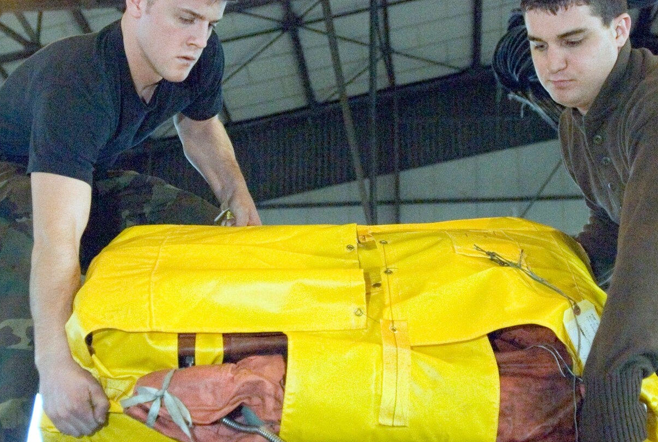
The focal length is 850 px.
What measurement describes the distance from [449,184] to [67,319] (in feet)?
41.1

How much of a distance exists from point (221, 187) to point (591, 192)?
51.3 inches

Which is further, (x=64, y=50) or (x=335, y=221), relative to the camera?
(x=335, y=221)

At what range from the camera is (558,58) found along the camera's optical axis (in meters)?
2.16

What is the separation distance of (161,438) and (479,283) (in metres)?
0.74

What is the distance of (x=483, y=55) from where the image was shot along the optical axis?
14.4 meters

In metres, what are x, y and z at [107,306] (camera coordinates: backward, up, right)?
(-1.77, -0.18, -0.46)

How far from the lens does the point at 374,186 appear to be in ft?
42.9

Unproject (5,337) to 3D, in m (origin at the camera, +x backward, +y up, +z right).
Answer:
(-2.20, -0.30, -0.82)

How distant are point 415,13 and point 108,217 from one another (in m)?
10.4

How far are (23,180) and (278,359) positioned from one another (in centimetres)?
113

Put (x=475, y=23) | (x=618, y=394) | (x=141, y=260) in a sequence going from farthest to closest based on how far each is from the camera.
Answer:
(x=475, y=23) > (x=141, y=260) > (x=618, y=394)

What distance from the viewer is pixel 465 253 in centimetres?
193

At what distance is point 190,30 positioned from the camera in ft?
7.74

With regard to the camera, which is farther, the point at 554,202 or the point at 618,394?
the point at 554,202

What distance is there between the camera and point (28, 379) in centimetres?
216

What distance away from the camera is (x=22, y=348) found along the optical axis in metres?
2.19

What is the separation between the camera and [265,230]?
2043 millimetres

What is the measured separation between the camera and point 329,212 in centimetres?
1427

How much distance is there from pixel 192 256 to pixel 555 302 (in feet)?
2.64

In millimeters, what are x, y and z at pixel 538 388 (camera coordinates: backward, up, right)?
(-1714, -342, 427)

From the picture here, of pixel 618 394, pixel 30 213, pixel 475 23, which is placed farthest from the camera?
pixel 475 23
